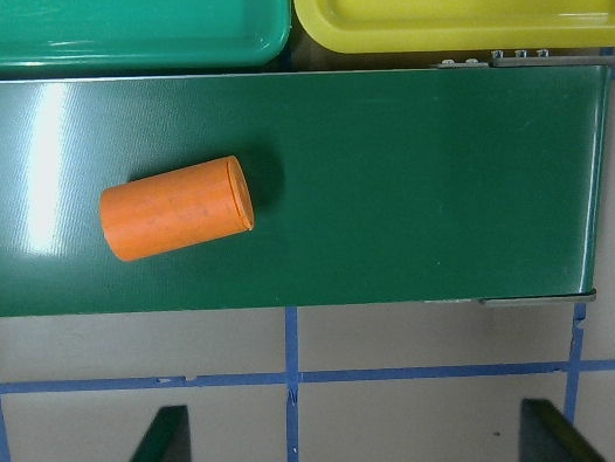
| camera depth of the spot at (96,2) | 37.7cm |
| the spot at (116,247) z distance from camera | 32.4cm |
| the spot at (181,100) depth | 33.3cm |
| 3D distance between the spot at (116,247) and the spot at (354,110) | 16.6cm |
